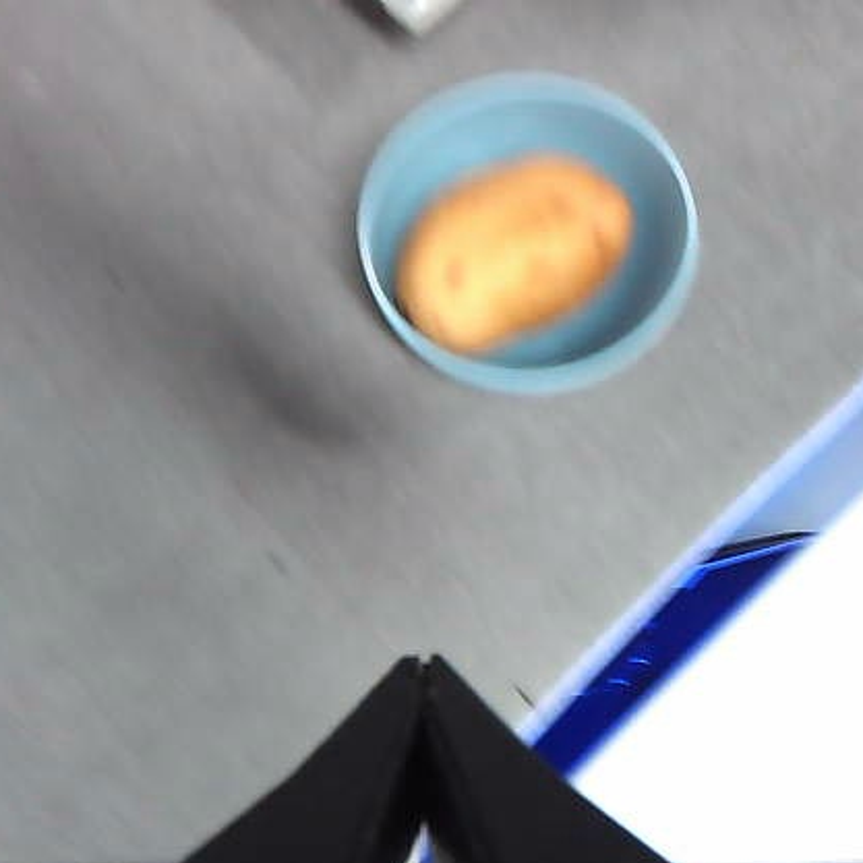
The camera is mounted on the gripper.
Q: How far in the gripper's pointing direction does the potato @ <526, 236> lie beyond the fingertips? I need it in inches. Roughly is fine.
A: Roughly 10in.
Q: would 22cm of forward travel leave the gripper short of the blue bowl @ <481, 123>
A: Yes.
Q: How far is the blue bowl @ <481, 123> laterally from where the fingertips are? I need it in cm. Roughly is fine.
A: Right 2cm.
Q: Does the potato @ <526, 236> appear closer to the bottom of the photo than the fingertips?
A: No.
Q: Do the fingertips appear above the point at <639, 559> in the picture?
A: No.
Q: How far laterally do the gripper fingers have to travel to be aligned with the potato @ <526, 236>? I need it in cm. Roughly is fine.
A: Right 4cm.
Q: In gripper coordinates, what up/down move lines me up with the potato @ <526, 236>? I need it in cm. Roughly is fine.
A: Up 4cm.
